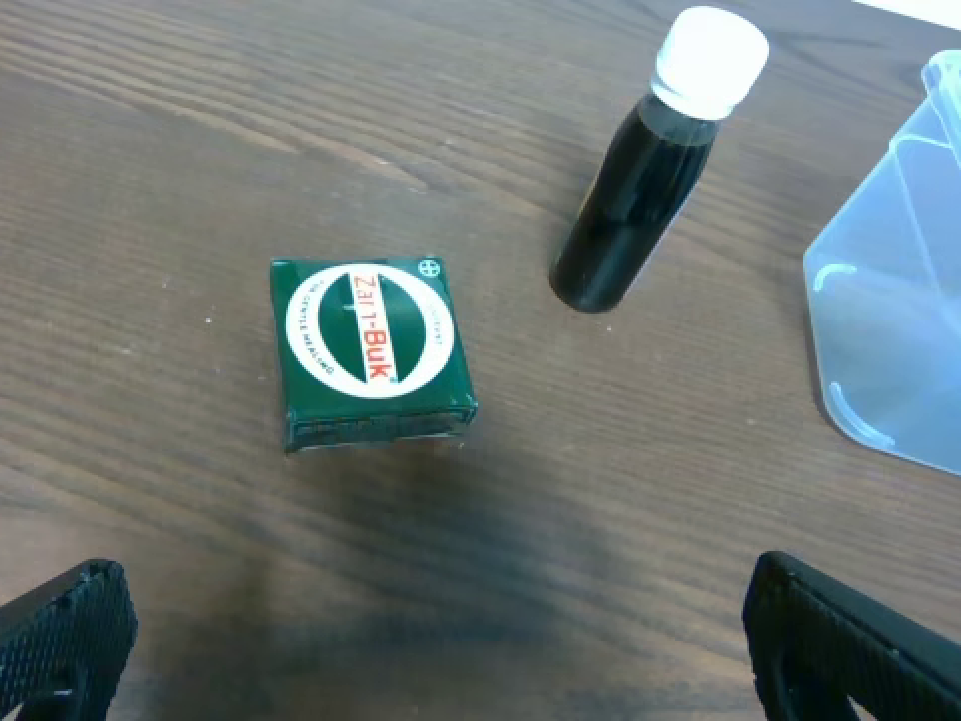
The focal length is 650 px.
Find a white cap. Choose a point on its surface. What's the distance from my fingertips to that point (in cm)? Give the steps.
Where the fingertips would meet: at (415, 591), depth ≈ 9.5 cm
White cap: at (713, 51), depth ≈ 19.3 cm
Forward = object depth − fingertip depth = 19.3 − 9.5 = 9.8 cm
Right of the fingertips ≈ 8.8 cm
Down from the fingertips ≈ -12.7 cm
Distance = √(forward² + right² + down²) = √(9.8² + 8.8² + (-12.7)²) = 18.3 cm
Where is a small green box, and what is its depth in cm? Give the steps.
Location: (375, 377)
Opposite edges: (279, 356), (459, 340)
Apparent size = √((459 − 279)² + (356 − 340)²) = 181 px
Actual size ≈ 5.9 cm
Distance = focal length × actual size ÷ apparent size = 650 × 5.9 ÷ 181 = 21.2 cm
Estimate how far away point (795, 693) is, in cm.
8.3
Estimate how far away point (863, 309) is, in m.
0.26
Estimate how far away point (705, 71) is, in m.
0.19
